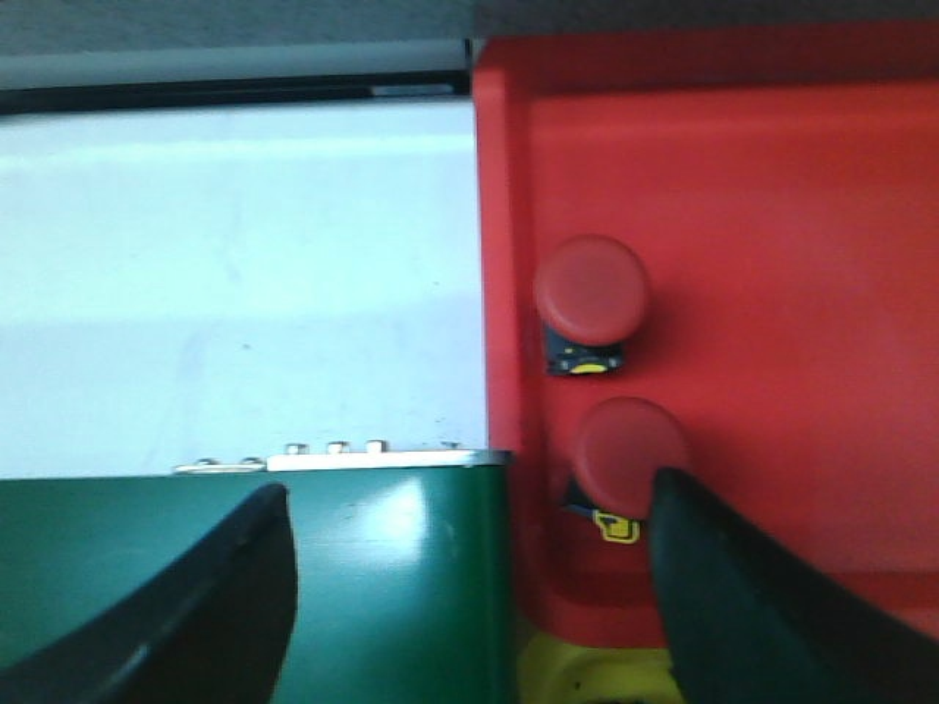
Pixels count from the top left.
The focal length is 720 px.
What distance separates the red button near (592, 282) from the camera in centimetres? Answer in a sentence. From the lens, the red button near (592, 282) is about 24.0 cm away.
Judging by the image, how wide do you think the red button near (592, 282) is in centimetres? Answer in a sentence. The width across the red button near (592, 282) works out to 3.7 cm.
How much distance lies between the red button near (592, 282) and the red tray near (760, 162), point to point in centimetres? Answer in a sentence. Taking depth into account, the red button near (592, 282) and the red tray near (760, 162) are 13.6 cm apart.
